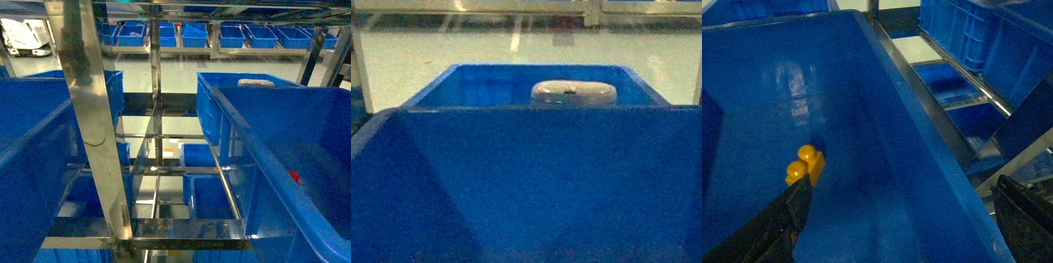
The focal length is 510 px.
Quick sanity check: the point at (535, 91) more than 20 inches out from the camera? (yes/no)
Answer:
yes
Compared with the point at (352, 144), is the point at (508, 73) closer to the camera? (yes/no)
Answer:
no
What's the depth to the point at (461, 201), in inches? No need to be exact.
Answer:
22
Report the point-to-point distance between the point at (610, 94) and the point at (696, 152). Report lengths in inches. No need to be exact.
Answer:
10
